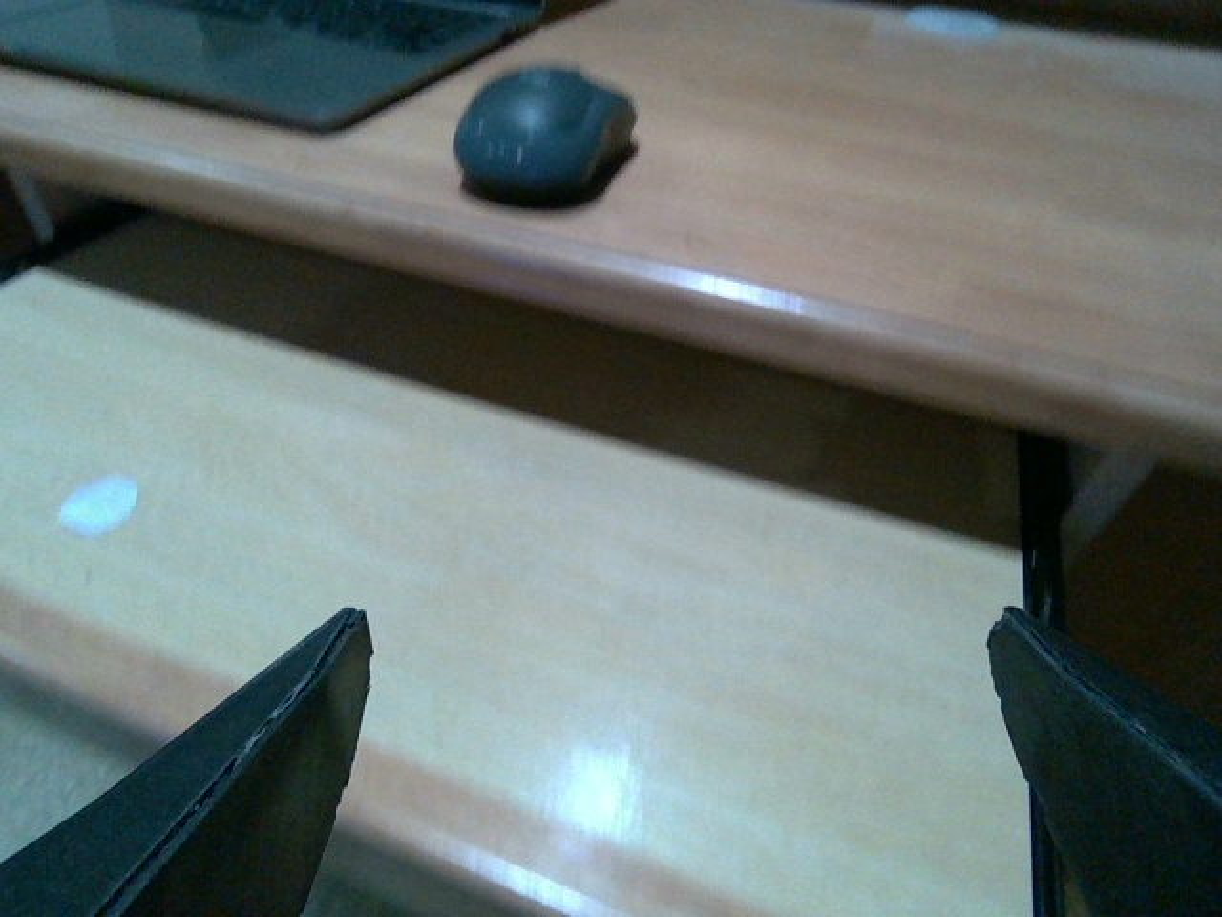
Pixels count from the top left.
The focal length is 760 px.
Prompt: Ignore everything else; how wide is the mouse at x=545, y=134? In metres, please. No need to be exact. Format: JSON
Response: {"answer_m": 0.06}

